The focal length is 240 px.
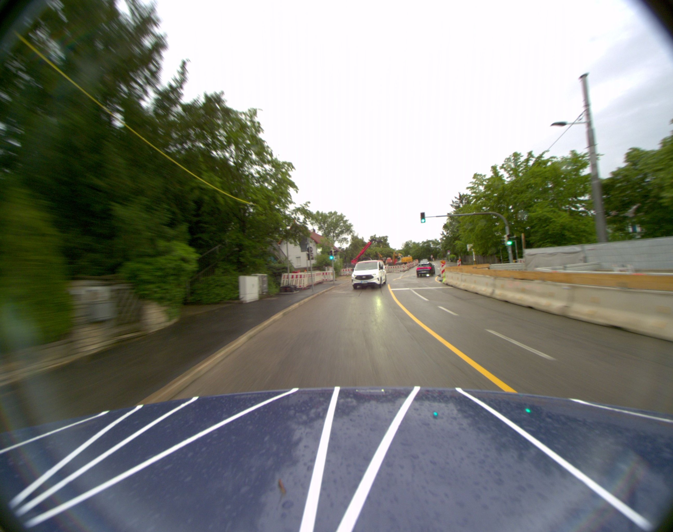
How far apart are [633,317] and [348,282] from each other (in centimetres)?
1855

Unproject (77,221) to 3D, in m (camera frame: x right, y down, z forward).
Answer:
(-7.57, -1.36, 6.87)

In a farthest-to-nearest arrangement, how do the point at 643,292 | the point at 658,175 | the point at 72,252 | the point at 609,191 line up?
the point at 609,191 → the point at 658,175 → the point at 72,252 → the point at 643,292

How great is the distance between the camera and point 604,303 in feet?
17.2

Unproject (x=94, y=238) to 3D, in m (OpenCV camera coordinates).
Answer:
(-8.00, -1.00, 7.76)

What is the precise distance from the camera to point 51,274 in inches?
158

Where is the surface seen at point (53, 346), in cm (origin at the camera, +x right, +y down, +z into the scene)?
(-477, 131, 396)

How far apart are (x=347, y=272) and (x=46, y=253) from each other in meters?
34.3

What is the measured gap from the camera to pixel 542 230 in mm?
19728

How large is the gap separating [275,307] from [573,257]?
1504 centimetres

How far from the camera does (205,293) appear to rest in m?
10.9

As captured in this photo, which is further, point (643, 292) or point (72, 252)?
point (72, 252)

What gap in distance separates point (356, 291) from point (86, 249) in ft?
37.6

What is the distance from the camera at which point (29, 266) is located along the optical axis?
12.3 ft

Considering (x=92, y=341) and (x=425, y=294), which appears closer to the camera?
(x=92, y=341)

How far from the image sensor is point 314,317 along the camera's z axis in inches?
316

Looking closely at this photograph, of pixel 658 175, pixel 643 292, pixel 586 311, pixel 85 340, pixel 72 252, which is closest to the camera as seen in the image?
pixel 85 340

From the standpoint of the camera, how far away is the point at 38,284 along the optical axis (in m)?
3.81

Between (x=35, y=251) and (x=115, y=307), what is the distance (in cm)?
172

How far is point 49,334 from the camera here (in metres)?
3.78

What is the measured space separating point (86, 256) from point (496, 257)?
103 feet

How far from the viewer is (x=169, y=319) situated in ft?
21.5

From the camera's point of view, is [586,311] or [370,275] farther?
[370,275]
